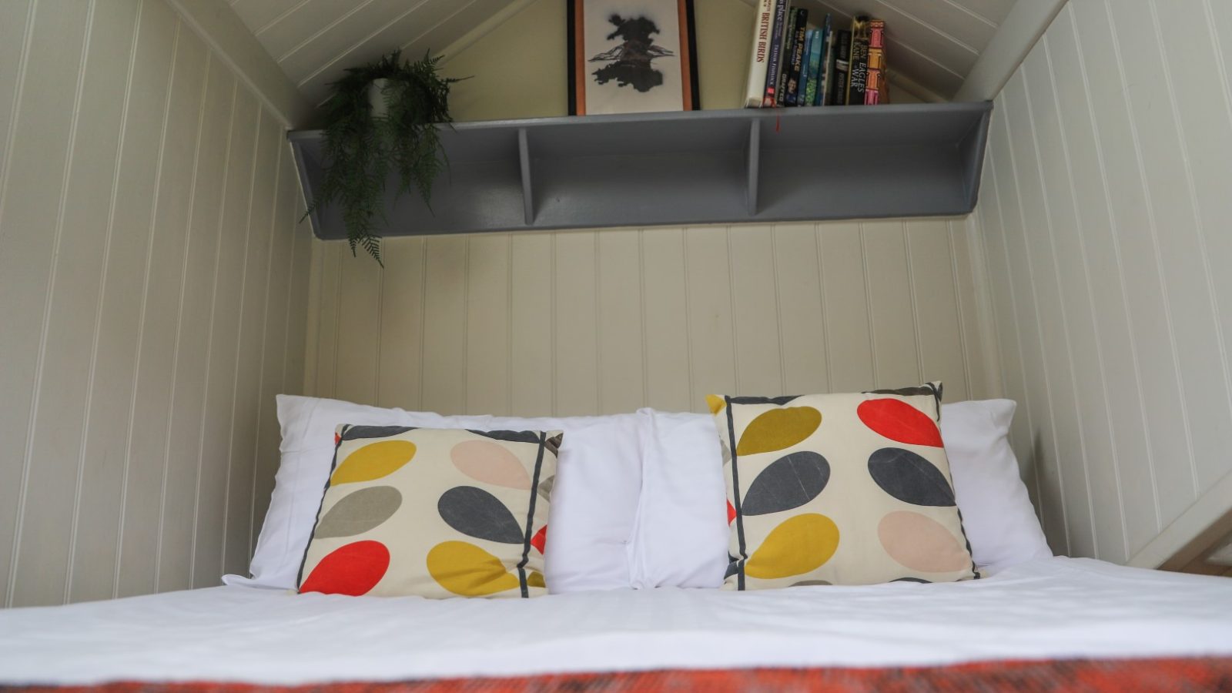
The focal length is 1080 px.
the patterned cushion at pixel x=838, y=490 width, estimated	39 centimetres.
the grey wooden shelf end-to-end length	151 centimetres.
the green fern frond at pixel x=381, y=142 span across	27 centimetres.
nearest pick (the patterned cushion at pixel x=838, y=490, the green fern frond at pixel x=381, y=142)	The patterned cushion.
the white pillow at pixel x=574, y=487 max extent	64 centimetres.
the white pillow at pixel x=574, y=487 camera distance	190 centimetres.
